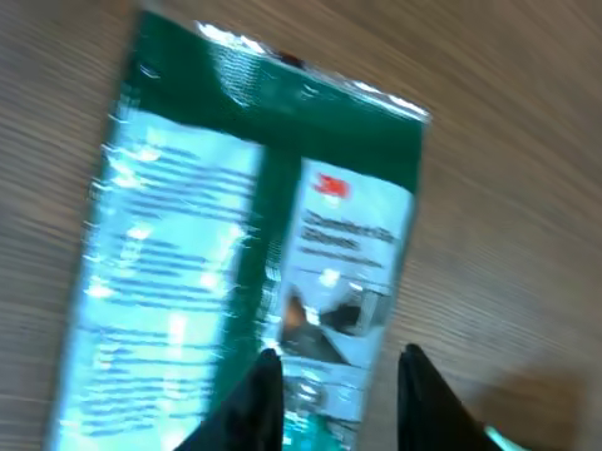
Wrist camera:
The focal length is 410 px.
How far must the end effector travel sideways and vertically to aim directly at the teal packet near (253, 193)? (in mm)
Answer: 36 to the left and 11 up
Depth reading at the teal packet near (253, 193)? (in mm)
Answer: 167
